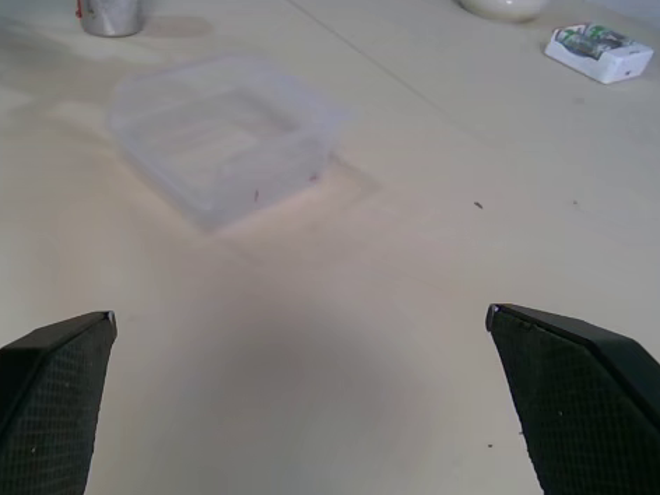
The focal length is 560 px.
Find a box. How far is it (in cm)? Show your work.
Position in the image: (593, 49)
Endpoints: (554, 31), (641, 72)
Size in the image = sqrt((641 - 554)^2 + (72 - 31)^2) = 96 px
True size ≈ 8.8 cm
Distance = focal length * true size / size in the image = 560 * 8.8 / 96 = 51.3 cm
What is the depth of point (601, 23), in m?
0.62
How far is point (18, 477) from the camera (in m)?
0.06
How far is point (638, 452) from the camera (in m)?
0.06
